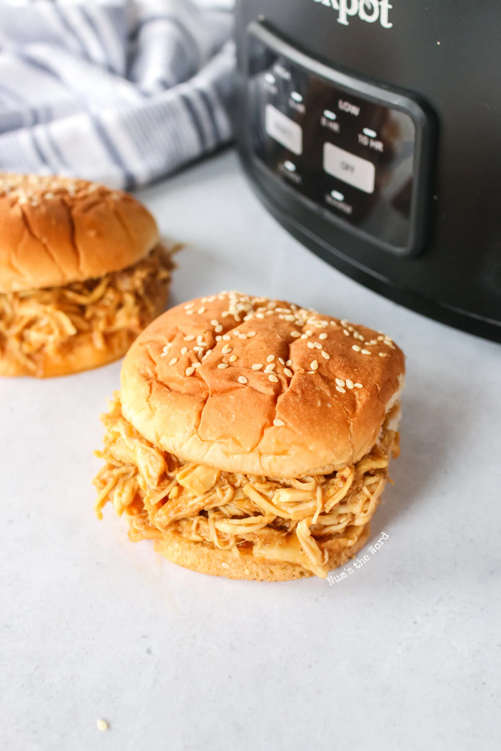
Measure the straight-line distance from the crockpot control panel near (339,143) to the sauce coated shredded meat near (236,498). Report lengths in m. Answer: approximately 0.183 metres
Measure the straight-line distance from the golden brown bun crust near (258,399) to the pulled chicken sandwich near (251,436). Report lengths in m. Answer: approximately 0.015 metres
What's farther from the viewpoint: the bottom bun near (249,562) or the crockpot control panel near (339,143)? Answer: the crockpot control panel
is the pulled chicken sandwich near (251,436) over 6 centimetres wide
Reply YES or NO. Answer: YES
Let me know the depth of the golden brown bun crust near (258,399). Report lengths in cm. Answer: approximately 38.0 centimetres
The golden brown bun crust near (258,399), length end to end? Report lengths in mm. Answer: approximately 97 millimetres
